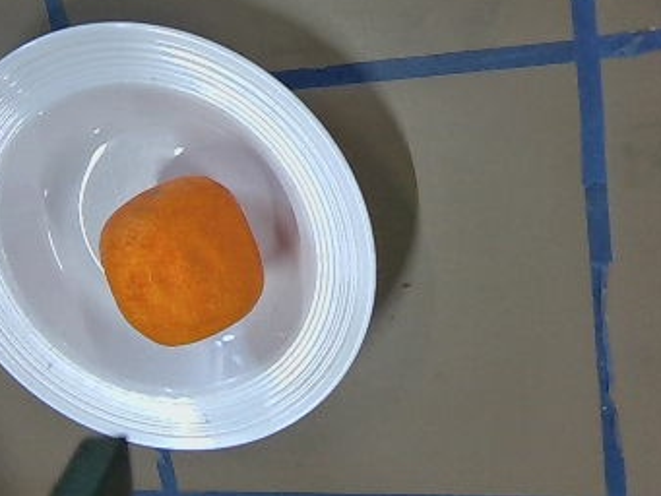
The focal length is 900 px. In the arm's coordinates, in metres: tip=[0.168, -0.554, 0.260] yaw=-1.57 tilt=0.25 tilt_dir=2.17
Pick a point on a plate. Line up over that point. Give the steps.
Plate: pixel (103, 111)
Where the gripper would land: (481, 110)
Offset right in the picture ≈ -0.176 m
Offset up in the picture ≈ -0.001 m
Picture right, in the arm's axes = (cos(yaw), sin(yaw)) = (cos(-1.57), sin(-1.57)) = (0.001, -1.000)
Picture up, in the arm's axes = (-sin(yaw), cos(yaw)) = (1.000, 0.001)
Move = offset right * picture right + offset up * picture up = -0.176 * (0.001, -1.000) + (-0.001) * (1.000, 0.001) = (-0.001, 0.176) m
New position = tip + move = (0.168, -0.554) + (-0.001, 0.176) = (0.167, -0.378) m
Distance to move = sqrt((-0.001)^2 + 0.176^2) = 0.176 m
Lined up already (within 0.02 m)? 0.176 >= 0.02, so no
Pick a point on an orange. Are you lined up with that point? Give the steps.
Orange: pixel (181, 256)
Where the gripper would land: (481, 110)
Offset right in the picture ≈ -0.123 m
Offset up in the picture ≈ -0.054 m
Picture right, in the arm's axes = (cos(yaw), sin(yaw)) = (cos(-1.57), sin(-1.57)) = (0.001, -1.000)
Picture up, in the arm's axes = (-sin(yaw), cos(yaw)) = (1.000, 0.001)
Move = offset right * picture right + offset up * picture up = -0.123 * (0.001, -1.000) + (-0.054) * (1.000, 0.001) = (-0.054, 0.123) m
New position = tip + move = (0.168, -0.554) + (-0.054, 0.123) = (0.114, -0.431) m
Distance to move = sqrt((-0.054)^2 + 0.123^2) = 0.134 m
Lined up (within 0.02 m)? 0.134 >= 0.02, so no
